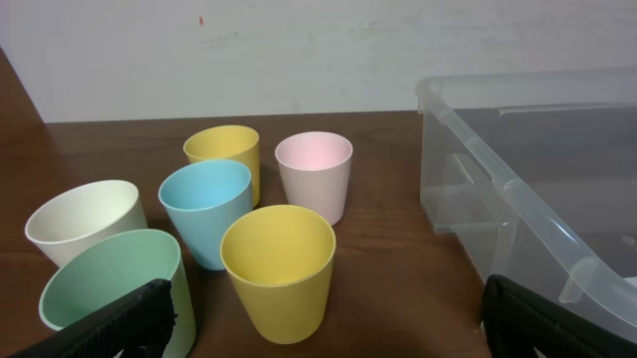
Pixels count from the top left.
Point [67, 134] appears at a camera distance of 21.9 inches.
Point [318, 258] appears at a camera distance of 9.4 inches.
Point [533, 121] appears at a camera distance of 13.9 inches.
